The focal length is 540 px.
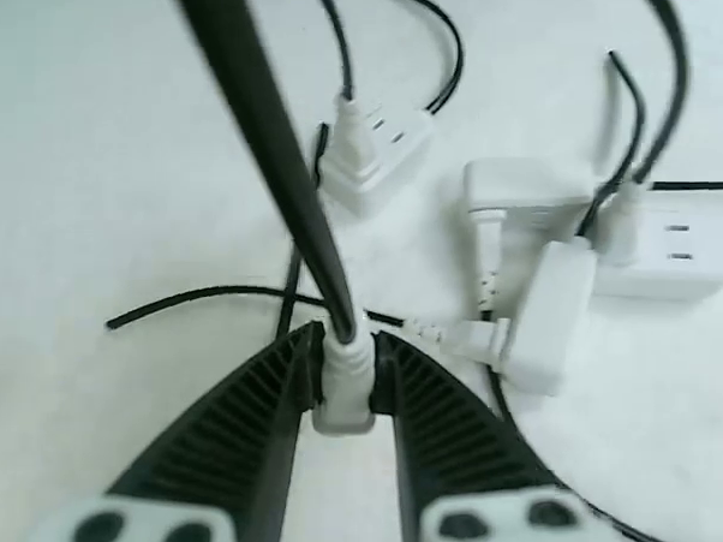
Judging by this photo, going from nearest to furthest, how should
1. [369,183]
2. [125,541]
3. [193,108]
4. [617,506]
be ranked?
[125,541] < [617,506] < [369,183] < [193,108]

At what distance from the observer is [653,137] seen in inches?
10.19

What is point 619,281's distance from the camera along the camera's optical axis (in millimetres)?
209

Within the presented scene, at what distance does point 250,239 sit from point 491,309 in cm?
11.6

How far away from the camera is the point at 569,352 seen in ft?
0.593

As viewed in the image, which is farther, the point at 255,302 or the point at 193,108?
the point at 193,108

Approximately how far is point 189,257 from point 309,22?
17.0 centimetres

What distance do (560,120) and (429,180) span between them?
0.240 ft

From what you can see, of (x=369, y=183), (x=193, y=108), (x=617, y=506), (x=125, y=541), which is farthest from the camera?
(x=193, y=108)

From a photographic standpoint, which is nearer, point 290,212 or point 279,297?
point 290,212

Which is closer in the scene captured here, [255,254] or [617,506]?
[617,506]

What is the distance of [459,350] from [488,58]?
17.5cm

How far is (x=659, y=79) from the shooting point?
0.277 m

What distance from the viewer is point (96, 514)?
0.074m

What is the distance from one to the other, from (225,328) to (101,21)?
10.05 inches

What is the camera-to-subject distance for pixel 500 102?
0.281 meters

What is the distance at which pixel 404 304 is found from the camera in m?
0.231

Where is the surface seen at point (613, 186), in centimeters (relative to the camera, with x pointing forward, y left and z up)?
(21.2, -9.7, 3.2)

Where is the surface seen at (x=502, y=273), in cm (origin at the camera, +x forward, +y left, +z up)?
(22.6, -5.8, -0.1)

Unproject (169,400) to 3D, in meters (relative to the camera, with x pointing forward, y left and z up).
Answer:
(0.224, 0.079, -0.053)

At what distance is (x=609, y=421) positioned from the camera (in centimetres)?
19.8

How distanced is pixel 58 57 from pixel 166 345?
23.2 centimetres

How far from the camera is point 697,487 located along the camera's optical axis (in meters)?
0.184
